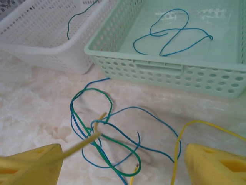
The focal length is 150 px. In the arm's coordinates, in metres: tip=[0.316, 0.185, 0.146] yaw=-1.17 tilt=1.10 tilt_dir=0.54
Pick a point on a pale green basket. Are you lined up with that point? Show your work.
Pale green basket: at (165, 71)
Going straight down, the gripper lands at: (149, 179)
Offset right in the picture ≈ 0.045 m
Offset up in the picture ≈ 0.131 m
Picture right, in the arm's axes = (cos(yaw), sin(yaw)) = (cos(-1.17), sin(-1.17)) = (0.390, -0.921)
Picture up, in the arm's axes = (-sin(yaw), cos(yaw)) = (0.921, 0.390)
Move = offset right × picture right + offset up × picture up = 0.045 × (0.390, -0.921) + 0.131 × (0.921, 0.390) = (0.138, 0.010) m
Goal = tip + move = (0.316, 0.185) + (0.138, 0.010) = (0.454, 0.195) m
Distance to move = √(0.138² + 0.010²) = 0.138 m
Lined up (within 0.02 m)? 0.138 ≥ 0.02, so no
